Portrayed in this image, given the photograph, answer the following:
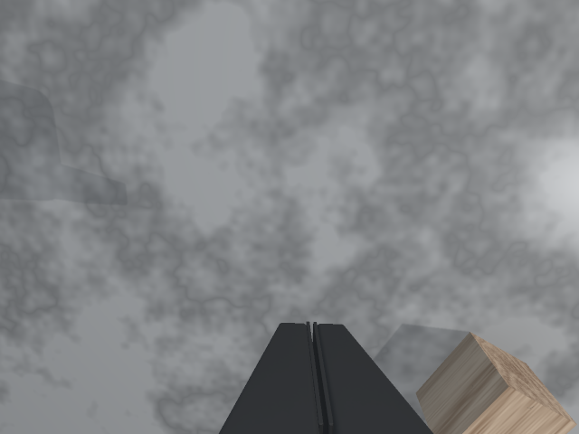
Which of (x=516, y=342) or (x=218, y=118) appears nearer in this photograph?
(x=218, y=118)

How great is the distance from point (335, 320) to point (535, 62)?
0.150 m

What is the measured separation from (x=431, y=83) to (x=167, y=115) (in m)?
0.120

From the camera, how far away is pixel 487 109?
0.576 feet

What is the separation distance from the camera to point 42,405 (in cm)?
23.6

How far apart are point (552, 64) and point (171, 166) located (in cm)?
17.4

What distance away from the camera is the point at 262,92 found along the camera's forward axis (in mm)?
176

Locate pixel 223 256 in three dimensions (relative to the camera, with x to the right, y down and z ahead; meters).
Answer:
(-0.035, 0.021, 0.201)

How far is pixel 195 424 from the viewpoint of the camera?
0.235 meters

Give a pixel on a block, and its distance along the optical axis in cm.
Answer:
[488, 395], 17.7 cm

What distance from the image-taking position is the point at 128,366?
0.224 metres

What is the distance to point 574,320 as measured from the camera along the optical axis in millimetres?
205

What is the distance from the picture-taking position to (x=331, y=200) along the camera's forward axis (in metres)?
0.190

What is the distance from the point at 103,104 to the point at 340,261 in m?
0.140

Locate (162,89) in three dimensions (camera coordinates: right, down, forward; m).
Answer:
(-0.059, -0.060, 0.176)

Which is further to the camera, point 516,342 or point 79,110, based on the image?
point 516,342

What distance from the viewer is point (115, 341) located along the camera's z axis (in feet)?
0.719
